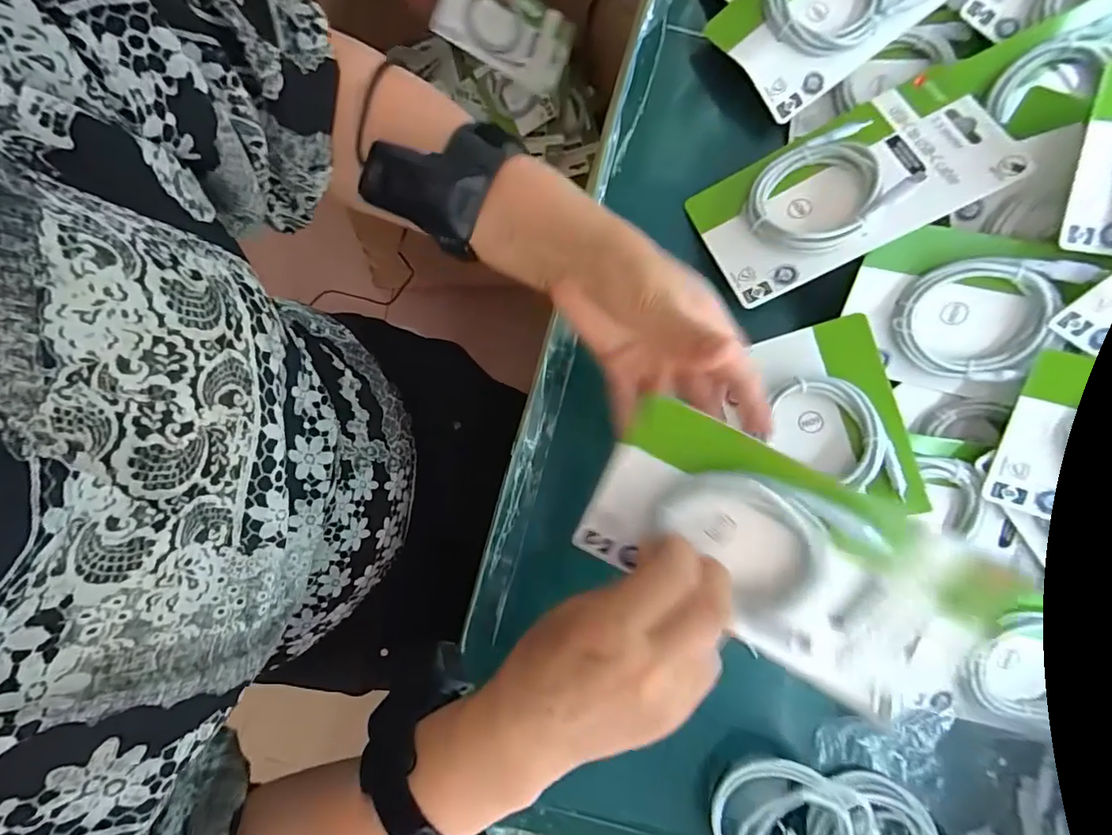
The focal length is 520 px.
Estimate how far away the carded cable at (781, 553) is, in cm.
26.4
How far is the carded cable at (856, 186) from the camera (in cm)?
35.7
